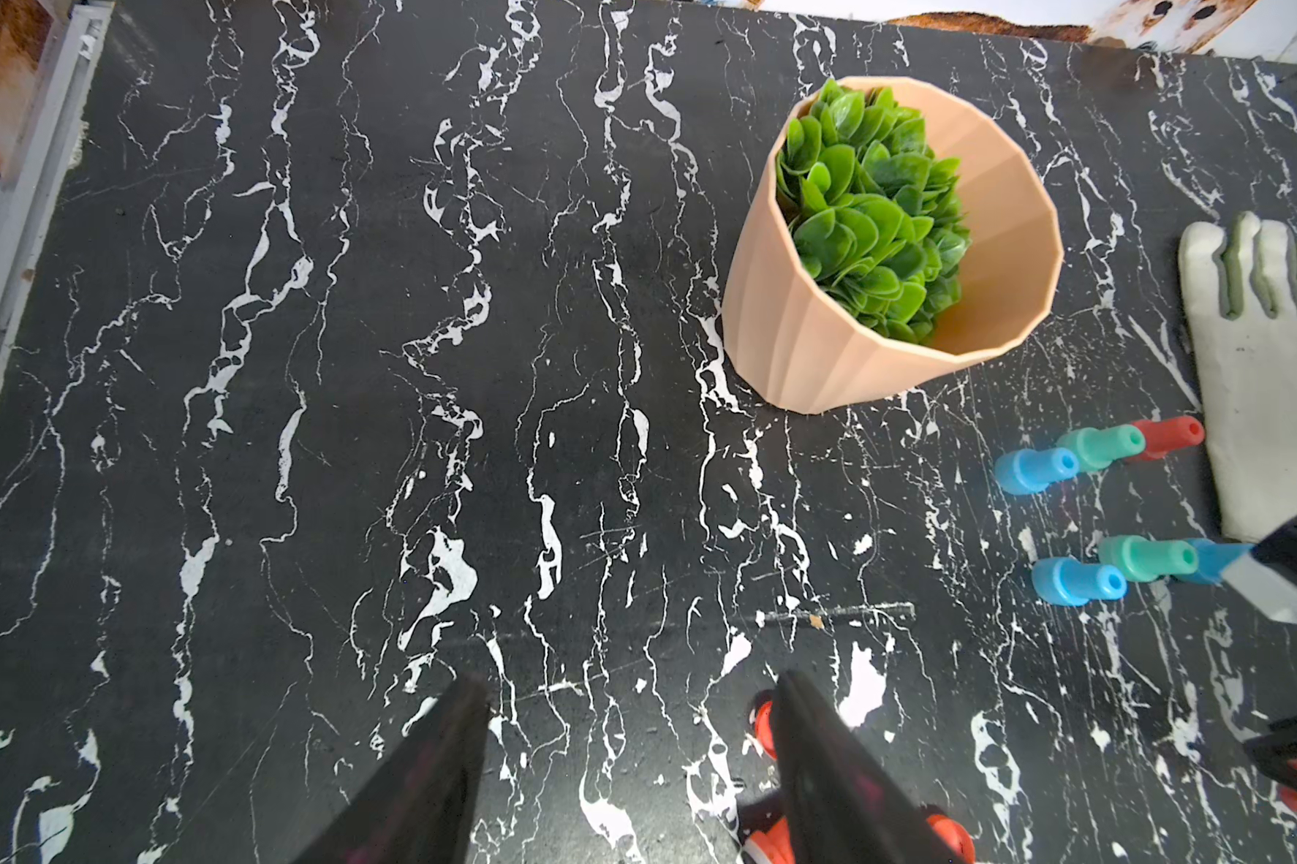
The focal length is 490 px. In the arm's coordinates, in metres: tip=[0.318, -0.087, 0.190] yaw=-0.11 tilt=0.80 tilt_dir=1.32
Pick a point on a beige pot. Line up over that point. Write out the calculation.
Beige pot: pixel (808, 357)
Spot straight below the gripper: (586, 633)
Gap right in the picture ≈ 0.093 m
Gap up in the picture ≈ 0.115 m
Picture right, in the arm's axes = (cos(yaw), sin(yaw)) = (cos(-0.11), sin(-0.11)) = (0.994, -0.110)
Picture up, in the arm's axes = (-sin(yaw), cos(yaw)) = (0.110, 0.994)
Move = gap right × picture right + gap up × picture up = 0.093 × (0.994, -0.110) + 0.115 × (0.110, 0.994) = (0.105, 0.104) m
Goal = tip + move = (0.318, -0.087) + (0.105, 0.104) = (0.423, 0.017) m
Distance to move = √(0.105² + 0.104²) = 0.148 m
Already lined up (within 0.02 m)? 0.148 ≥ 0.02, so no
